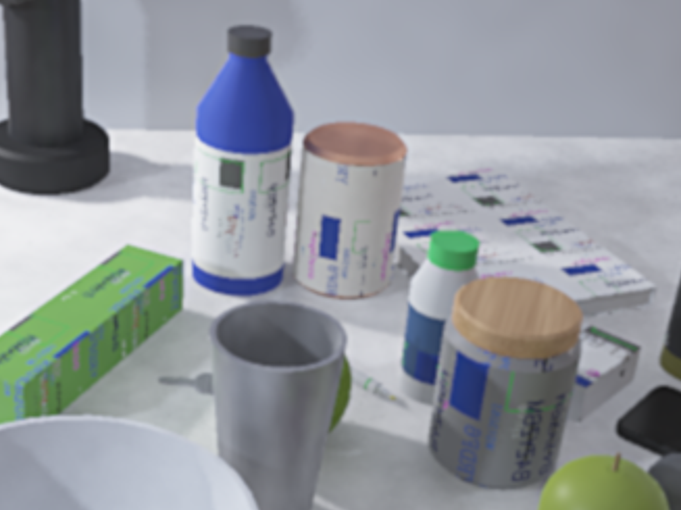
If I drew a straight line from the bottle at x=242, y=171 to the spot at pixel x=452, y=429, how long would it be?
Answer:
Around 24.6 centimetres
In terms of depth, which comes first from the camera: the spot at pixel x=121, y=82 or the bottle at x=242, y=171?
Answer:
The bottle at x=242, y=171
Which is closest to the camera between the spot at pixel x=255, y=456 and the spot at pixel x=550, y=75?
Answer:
The spot at pixel x=255, y=456
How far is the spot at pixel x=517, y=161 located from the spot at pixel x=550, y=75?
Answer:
Around 9.6 centimetres
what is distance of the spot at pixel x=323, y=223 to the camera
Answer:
Around 85.4 centimetres
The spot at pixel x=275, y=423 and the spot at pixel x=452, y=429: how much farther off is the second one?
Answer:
Around 9.4 centimetres
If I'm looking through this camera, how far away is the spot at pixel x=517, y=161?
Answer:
Around 114.8 centimetres
